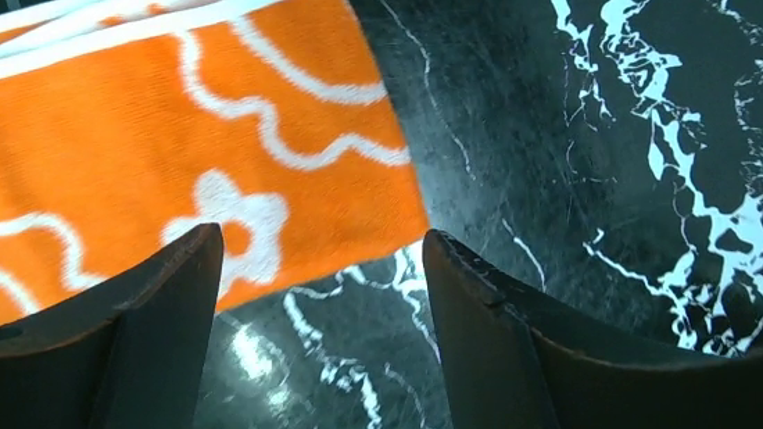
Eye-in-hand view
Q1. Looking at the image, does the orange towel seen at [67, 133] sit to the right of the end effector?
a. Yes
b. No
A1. b

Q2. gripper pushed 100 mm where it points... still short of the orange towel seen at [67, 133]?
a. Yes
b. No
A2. b

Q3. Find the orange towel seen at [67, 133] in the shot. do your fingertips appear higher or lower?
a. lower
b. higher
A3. a

